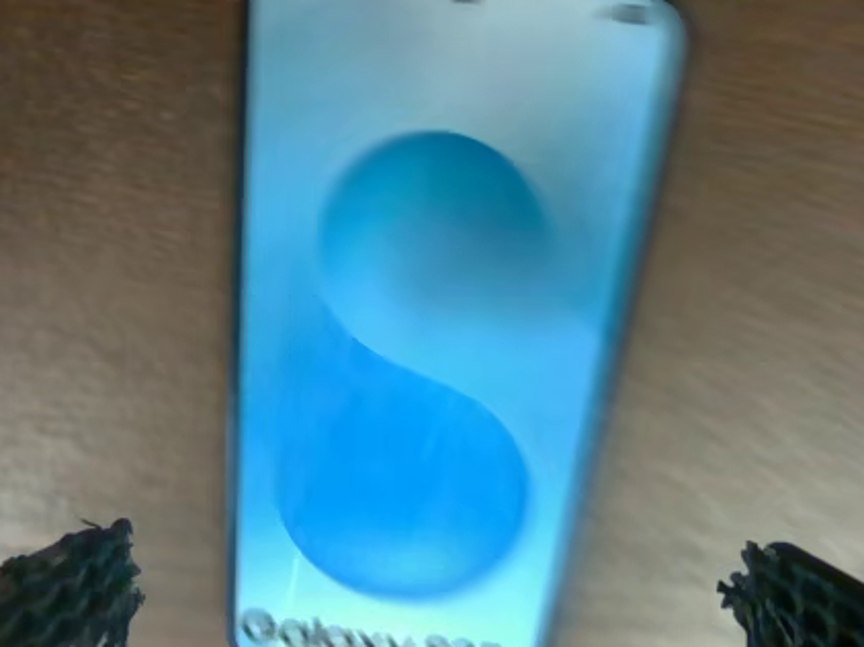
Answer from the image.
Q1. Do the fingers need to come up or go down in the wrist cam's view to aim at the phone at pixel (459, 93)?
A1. up

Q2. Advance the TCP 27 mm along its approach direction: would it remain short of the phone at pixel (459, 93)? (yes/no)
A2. yes

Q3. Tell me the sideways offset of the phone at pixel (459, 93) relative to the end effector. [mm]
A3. right: 2 mm

